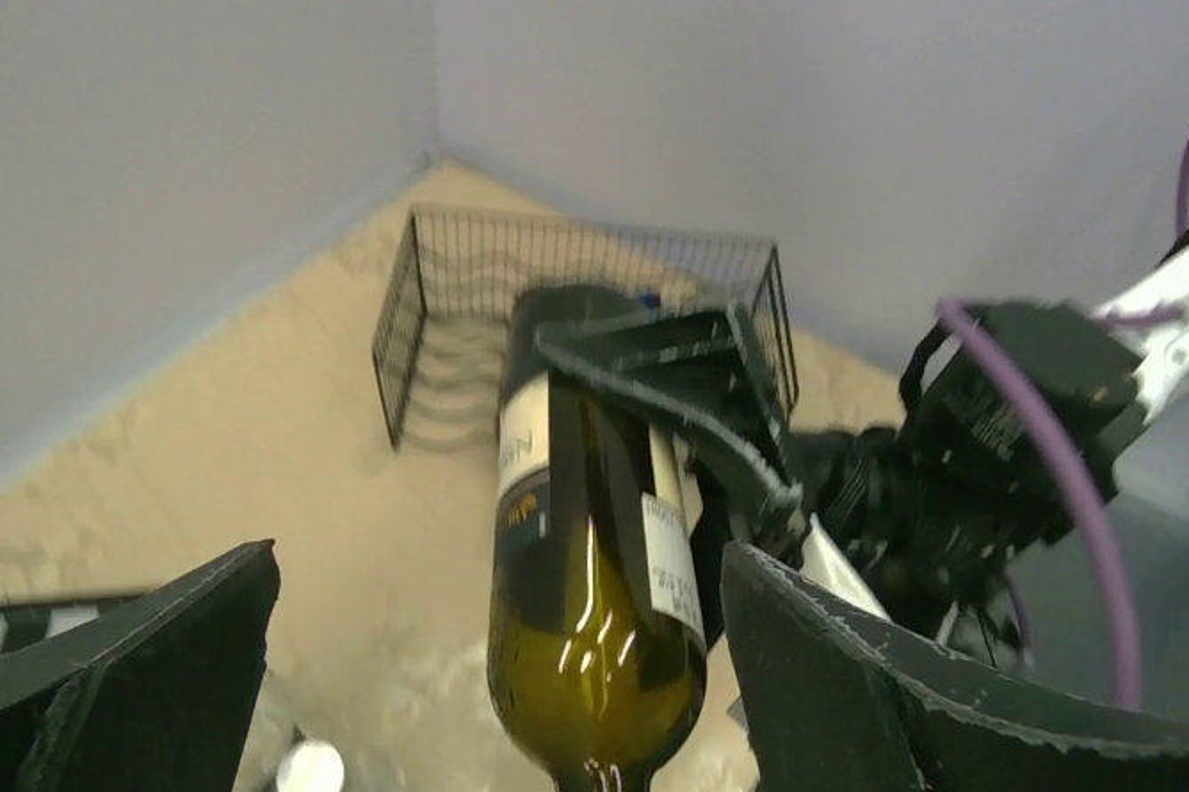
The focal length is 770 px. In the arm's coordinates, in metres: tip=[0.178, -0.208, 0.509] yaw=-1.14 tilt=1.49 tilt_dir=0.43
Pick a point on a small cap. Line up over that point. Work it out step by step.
Small cap: at (308, 776)
Going straight down, the gripper lands: below the picture
Offset right in the picture ≈ -0.087 m
Offset up in the picture ≈ 0.018 m
Picture right, in the arm's axes = (cos(yaw), sin(yaw)) = (cos(-1.14), sin(-1.14)) = (0.418, -0.909)
Picture up, in the arm's axes = (-sin(yaw), cos(yaw)) = (0.909, 0.418)
Move = offset right * picture right + offset up * picture up = -0.087 * (0.418, -0.909) + 0.018 * (0.909, 0.418) = (-0.020, 0.087) m
Goal = tip + move = (0.178, -0.208) + (-0.020, 0.087) = (0.158, -0.121) m
Distance to move = sqrt((-0.020)^2 + 0.087^2) = 0.089 m
Lined up already (within 0.02 m)? 0.089 >= 0.02, so no
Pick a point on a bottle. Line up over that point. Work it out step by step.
Bottle: at (597, 629)
Going straight down, the gripper lands: below the picture
Offset right in the picture ≈ 0.032 m
Offset up in the picture ≈ 0.024 m
Picture right, in the arm's axes = (cos(yaw), sin(yaw)) = (cos(-1.14), sin(-1.14)) = (0.418, -0.909)
Picture up, in the arm's axes = (-sin(yaw), cos(yaw)) = (0.909, 0.418)
Move = offset right * picture right + offset up * picture up = 0.032 * (0.418, -0.909) + 0.024 * (0.909, 0.418) = (0.035, -0.019) m
Goal = tip + move = (0.178, -0.208) + (0.035, -0.019) = (0.213, -0.227) m
Distance to move = sqrt(0.035^2 + (-0.019)^2) = 0.040 m
Lined up already (within 0.02 m)? 0.040 >= 0.02, so no
